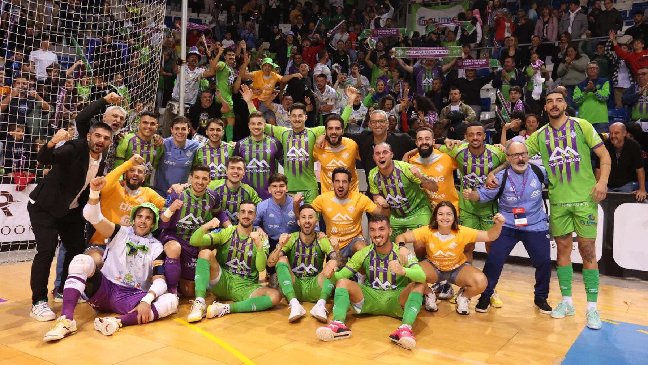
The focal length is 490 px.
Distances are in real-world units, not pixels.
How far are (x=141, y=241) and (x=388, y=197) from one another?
308 centimetres

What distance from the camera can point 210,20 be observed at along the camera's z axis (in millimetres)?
15928

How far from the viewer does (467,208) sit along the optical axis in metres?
6.52

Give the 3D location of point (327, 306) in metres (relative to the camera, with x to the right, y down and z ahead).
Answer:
(0.04, 1.52, 6.10)

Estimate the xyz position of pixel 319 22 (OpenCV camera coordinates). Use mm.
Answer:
(-151, -5158, 15957)

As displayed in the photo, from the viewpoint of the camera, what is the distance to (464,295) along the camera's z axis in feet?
19.5

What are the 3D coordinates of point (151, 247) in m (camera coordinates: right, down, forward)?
(-1.97, 0.74, 5.64)

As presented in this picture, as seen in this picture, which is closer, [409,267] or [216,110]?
[409,267]

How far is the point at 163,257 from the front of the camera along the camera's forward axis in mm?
5814

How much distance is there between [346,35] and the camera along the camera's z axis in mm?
15629

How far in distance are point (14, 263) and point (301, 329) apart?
5665mm

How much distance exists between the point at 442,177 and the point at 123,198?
4.10 m

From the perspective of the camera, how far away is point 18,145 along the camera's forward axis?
873cm

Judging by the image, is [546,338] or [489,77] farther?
[489,77]

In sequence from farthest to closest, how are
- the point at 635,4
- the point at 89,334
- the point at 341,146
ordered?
the point at 635,4, the point at 341,146, the point at 89,334

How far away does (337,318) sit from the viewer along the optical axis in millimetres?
5079

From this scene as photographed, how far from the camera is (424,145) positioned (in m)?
6.48

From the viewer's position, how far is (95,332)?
4963 mm

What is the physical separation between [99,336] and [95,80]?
19.1 ft

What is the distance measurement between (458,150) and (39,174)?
7478 mm

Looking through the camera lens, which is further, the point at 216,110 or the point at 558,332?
the point at 216,110

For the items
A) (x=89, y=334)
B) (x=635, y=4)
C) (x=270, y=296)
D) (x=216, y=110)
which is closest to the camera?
(x=89, y=334)

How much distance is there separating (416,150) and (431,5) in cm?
1293
